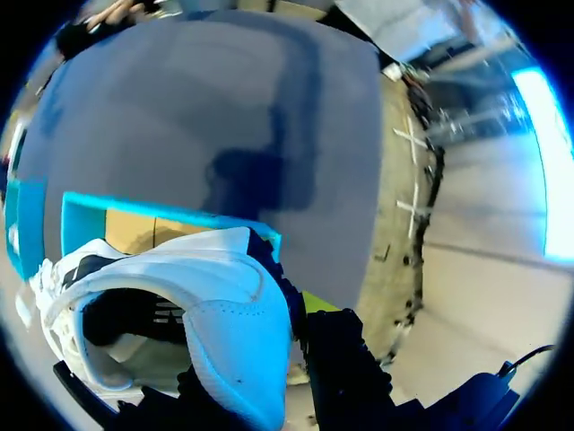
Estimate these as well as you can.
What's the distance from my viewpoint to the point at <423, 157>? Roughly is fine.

approximately 136 cm

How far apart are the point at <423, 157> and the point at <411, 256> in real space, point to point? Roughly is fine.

approximately 92 cm

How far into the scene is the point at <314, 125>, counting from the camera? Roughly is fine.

approximately 36 cm

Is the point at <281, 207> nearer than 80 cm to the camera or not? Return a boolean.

true

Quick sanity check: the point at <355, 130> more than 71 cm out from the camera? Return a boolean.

false

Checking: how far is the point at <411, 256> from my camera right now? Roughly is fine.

approximately 137 cm

